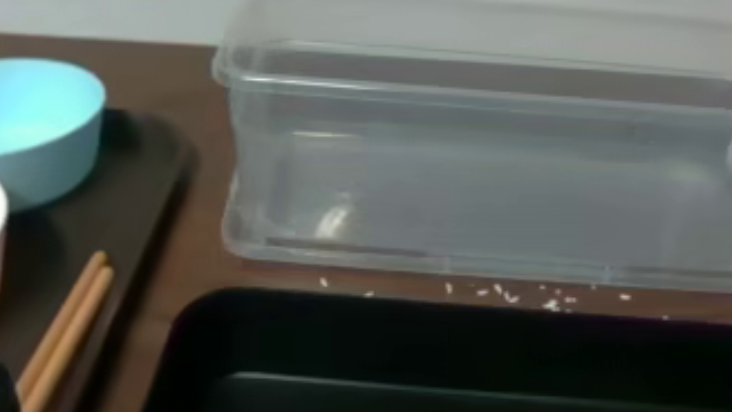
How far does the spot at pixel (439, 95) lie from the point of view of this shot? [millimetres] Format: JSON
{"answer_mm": 328}
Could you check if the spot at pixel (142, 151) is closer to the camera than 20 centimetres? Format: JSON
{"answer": false}
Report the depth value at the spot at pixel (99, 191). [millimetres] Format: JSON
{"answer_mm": 420}
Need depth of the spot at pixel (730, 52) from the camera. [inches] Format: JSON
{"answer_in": 18}
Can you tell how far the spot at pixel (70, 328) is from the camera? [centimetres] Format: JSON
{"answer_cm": 32}
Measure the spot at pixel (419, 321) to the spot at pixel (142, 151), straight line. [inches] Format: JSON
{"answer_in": 9}
